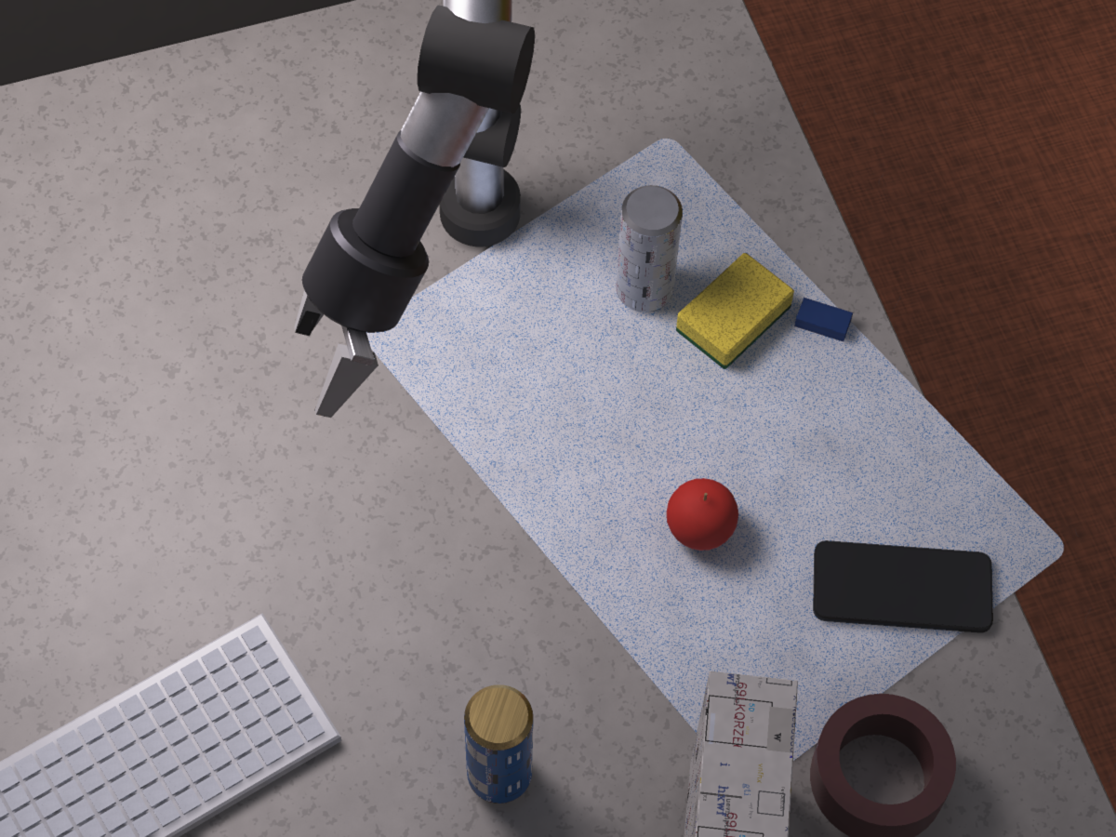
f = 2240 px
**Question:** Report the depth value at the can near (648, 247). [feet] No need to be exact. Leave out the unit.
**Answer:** 6

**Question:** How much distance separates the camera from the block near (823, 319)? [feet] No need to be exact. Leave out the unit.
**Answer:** 7

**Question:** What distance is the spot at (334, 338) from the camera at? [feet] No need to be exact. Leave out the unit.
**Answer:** 7

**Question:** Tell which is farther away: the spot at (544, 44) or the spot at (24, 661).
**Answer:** spot at (544, 44)

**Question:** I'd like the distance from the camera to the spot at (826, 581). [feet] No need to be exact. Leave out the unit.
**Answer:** 6

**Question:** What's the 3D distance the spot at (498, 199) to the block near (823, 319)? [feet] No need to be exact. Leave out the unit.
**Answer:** 1

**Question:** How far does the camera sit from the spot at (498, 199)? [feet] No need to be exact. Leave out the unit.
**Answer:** 7

